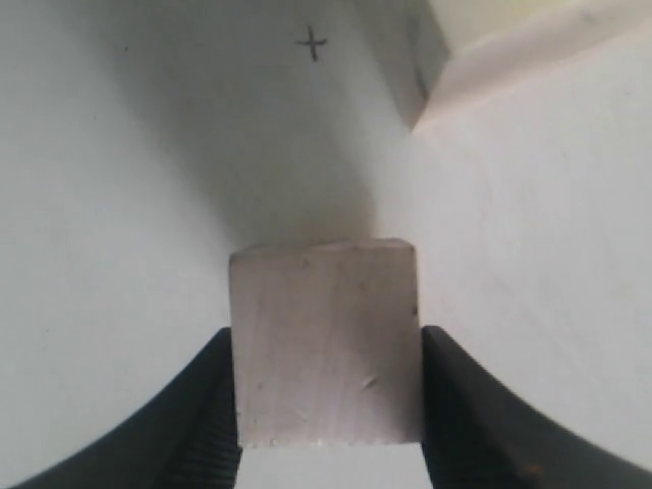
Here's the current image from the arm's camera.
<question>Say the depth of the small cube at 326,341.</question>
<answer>around 9.7 cm</answer>
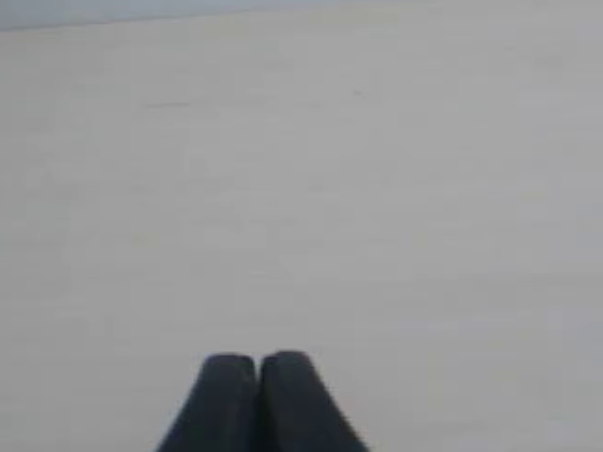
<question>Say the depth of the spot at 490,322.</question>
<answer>around 39.8 cm</answer>
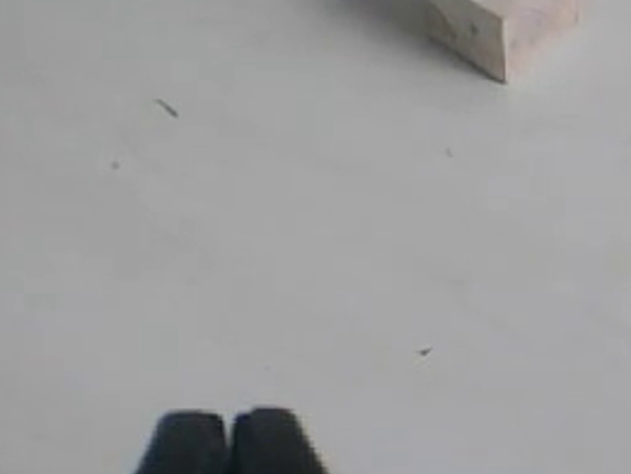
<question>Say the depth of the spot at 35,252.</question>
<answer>around 45.3 cm</answer>
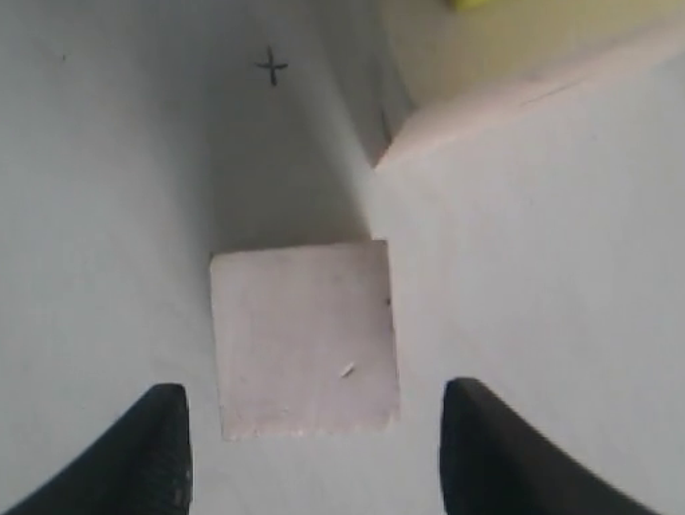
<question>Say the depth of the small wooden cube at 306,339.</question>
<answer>around 14.2 cm</answer>
